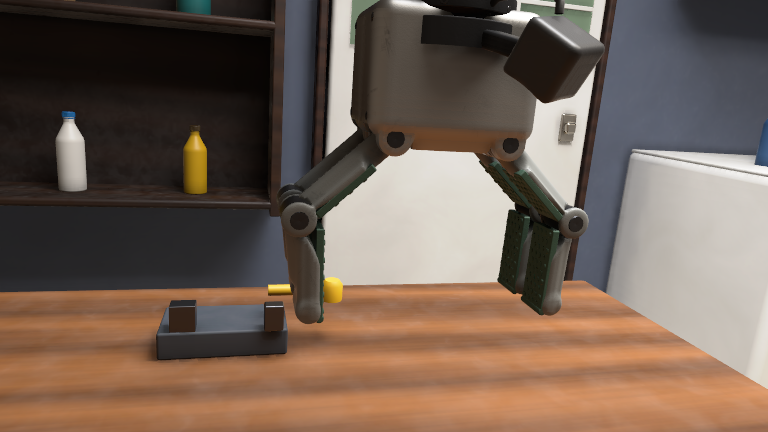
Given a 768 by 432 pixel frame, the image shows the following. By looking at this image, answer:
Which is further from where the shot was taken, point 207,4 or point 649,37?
point 649,37

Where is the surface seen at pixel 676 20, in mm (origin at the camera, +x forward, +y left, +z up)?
(2038, -1118, 747)

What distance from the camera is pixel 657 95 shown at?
209.6 cm

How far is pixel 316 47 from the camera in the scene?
1711 mm

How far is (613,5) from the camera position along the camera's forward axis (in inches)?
74.06

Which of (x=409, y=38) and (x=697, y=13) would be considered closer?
(x=409, y=38)

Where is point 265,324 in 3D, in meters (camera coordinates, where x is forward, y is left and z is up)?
(0.549, 0.122, -0.112)

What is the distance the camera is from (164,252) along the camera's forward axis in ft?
5.863

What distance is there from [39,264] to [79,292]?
4.059 feet

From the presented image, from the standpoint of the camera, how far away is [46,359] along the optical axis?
0.525 m

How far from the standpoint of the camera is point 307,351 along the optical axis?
579mm

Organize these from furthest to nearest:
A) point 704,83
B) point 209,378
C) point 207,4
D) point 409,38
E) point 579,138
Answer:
point 704,83
point 579,138
point 207,4
point 209,378
point 409,38

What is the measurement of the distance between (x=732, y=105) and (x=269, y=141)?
6.171 ft

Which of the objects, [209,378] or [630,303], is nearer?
[209,378]

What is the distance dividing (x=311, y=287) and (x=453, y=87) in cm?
11.0

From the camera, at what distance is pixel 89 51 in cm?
154.3

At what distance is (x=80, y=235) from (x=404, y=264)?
107.7 centimetres

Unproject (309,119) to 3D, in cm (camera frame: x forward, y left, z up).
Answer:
(179.7, 25.1, 32.5)

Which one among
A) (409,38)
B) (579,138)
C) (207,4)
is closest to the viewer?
(409,38)

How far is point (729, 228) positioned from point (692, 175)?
0.230m

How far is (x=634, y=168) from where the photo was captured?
6.858 ft

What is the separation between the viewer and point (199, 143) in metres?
1.553

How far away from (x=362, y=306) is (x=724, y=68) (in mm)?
2121
